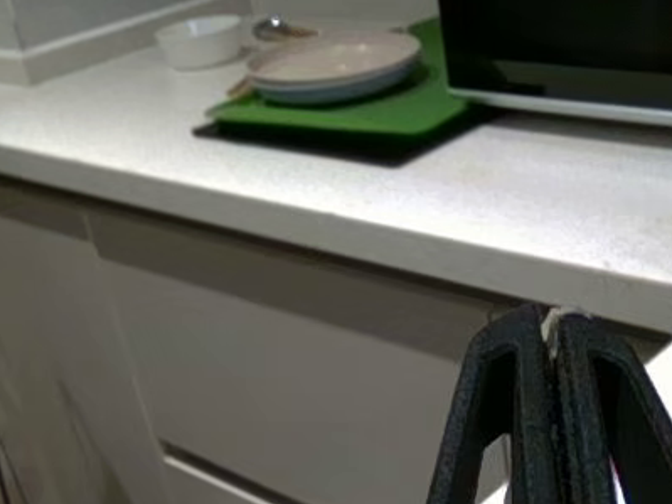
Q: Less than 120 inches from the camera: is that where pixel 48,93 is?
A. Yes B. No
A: A. Yes
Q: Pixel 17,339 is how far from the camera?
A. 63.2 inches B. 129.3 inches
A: A. 63.2 inches
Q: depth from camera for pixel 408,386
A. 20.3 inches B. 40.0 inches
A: B. 40.0 inches
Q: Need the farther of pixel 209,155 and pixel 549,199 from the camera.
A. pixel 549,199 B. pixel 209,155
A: B. pixel 209,155
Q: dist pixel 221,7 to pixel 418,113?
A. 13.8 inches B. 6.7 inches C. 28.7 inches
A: C. 28.7 inches
